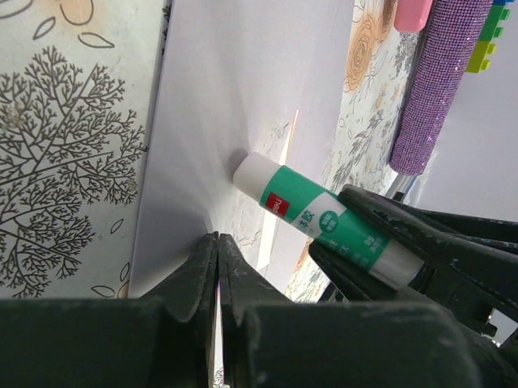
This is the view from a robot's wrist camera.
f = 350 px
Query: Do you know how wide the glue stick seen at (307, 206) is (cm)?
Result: About 1.6 cm
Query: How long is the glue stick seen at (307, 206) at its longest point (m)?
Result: About 0.075 m
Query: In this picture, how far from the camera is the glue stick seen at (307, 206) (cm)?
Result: About 12.8 cm
